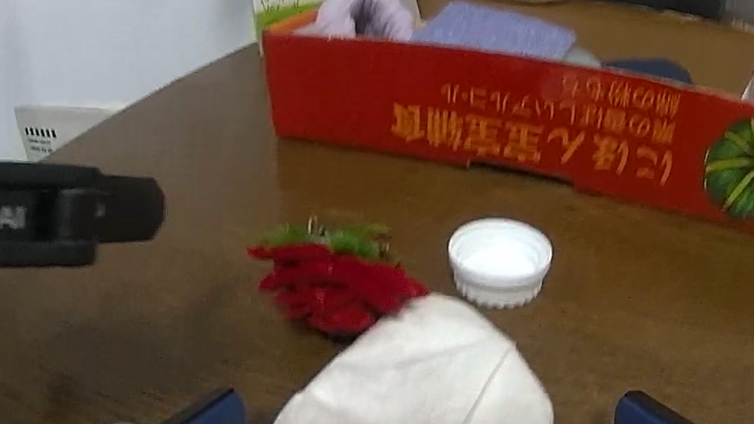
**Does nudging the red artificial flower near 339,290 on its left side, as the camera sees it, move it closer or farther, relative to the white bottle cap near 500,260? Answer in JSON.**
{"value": "closer"}

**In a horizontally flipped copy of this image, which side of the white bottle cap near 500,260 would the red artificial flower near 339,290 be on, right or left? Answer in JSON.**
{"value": "right"}

